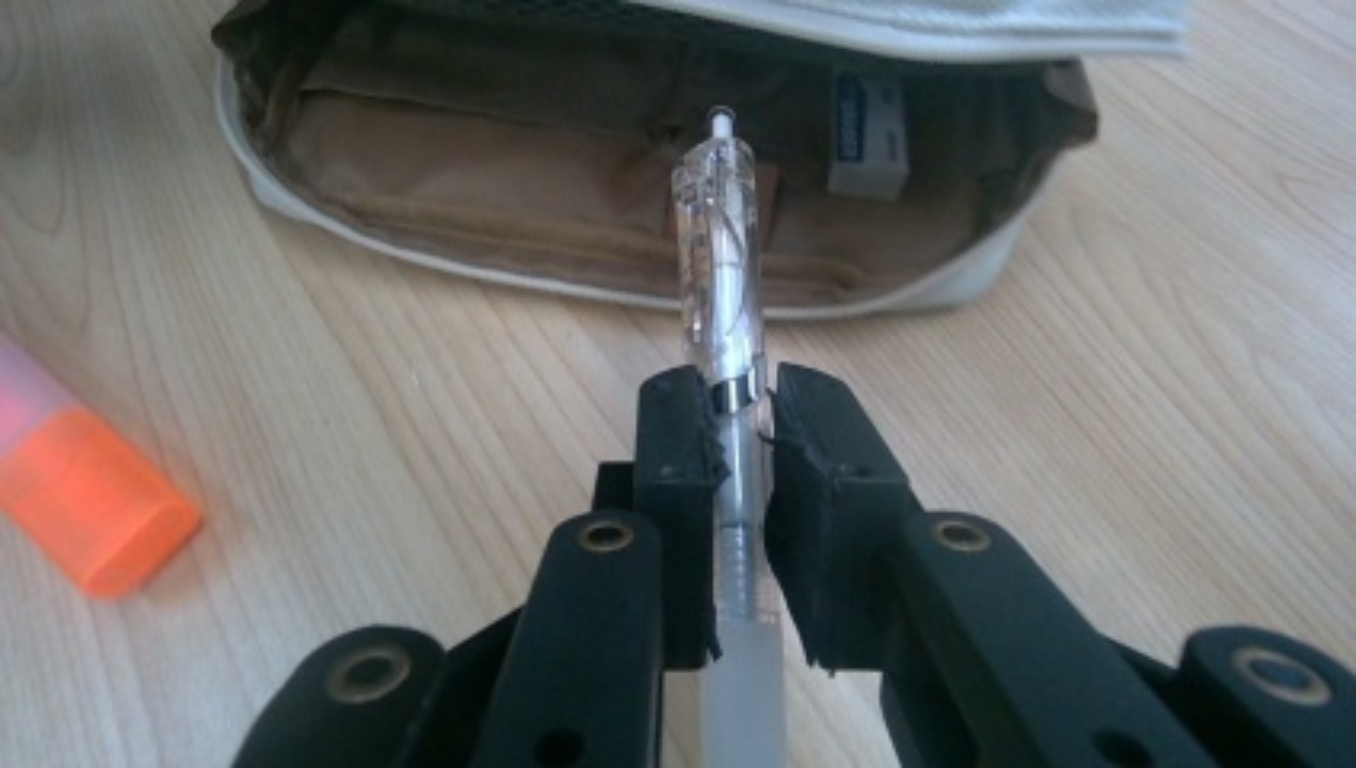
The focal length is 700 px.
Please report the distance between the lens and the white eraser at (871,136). It's about 18 centimetres away.
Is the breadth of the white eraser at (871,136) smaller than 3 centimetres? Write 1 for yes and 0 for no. 1
